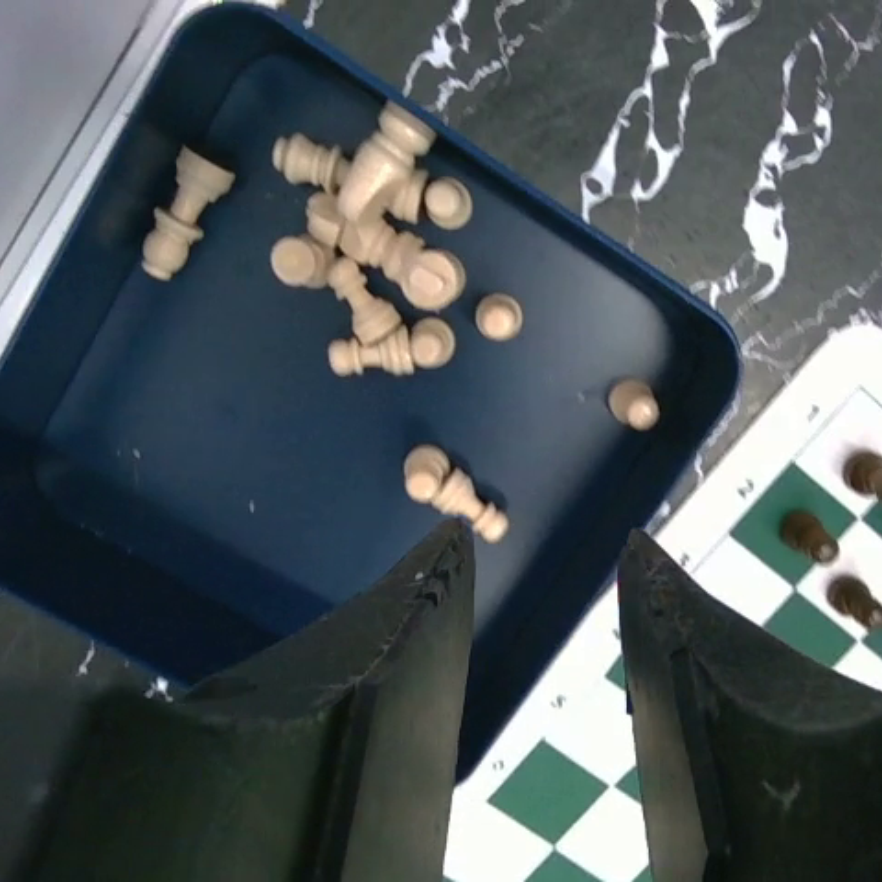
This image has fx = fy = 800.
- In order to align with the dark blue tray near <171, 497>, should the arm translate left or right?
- left
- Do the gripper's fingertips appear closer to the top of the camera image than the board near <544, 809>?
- yes
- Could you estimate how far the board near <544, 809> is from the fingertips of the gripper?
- around 8.6 inches
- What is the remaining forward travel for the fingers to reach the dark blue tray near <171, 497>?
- around 3.4 inches
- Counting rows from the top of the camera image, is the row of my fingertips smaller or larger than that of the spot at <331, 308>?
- larger
